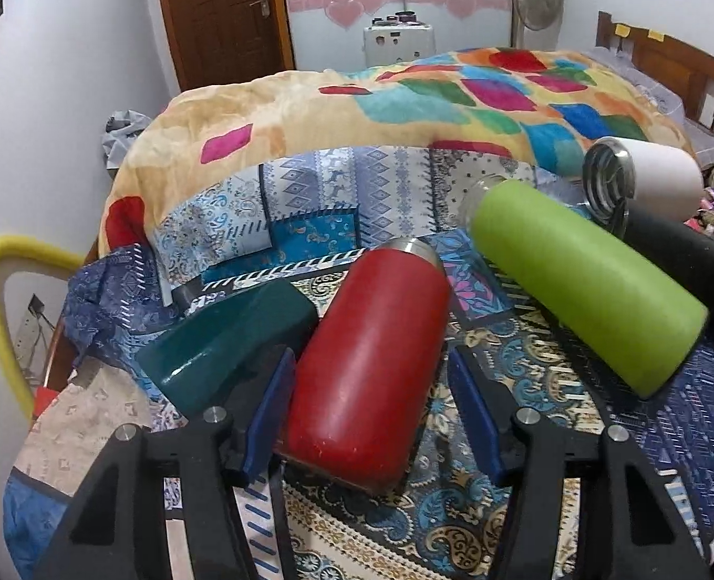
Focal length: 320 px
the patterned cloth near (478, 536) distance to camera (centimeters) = 11
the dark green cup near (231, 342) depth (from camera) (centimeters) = 13
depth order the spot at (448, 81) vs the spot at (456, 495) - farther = spot at (448, 81)
